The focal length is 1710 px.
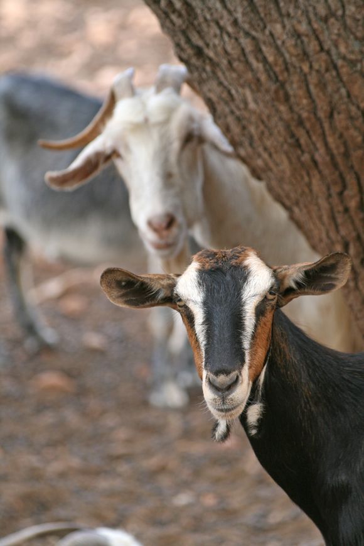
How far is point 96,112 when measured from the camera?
14117mm

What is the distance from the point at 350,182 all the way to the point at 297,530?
9.90 feet

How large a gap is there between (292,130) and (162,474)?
191 inches

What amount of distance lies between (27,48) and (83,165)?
49.6 ft

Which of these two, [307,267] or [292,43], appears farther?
[292,43]

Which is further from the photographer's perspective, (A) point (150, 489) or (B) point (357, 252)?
(A) point (150, 489)

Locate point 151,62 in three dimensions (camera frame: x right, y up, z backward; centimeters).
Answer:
(-39, 272, -2208)

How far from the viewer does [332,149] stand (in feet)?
24.1

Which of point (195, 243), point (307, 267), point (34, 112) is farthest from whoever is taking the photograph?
point (34, 112)

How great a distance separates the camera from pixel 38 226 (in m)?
14.3

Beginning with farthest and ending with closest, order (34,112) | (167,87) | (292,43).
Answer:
(34,112), (167,87), (292,43)

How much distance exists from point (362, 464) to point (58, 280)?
38.6 feet

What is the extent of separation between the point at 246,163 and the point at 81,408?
228 inches

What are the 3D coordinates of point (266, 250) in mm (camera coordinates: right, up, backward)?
(469, 126, -9492)

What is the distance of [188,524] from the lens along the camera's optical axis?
10398mm

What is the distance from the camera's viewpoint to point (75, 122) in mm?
13945

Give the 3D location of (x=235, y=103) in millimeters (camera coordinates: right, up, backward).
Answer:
(234, 745, -7531)

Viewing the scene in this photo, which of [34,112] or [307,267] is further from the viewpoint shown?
[34,112]

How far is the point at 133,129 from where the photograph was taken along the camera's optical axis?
874 centimetres

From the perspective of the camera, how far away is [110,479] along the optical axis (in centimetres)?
1162

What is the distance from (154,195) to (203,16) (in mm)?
1674

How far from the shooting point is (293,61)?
695cm

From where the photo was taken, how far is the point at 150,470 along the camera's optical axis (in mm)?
11859
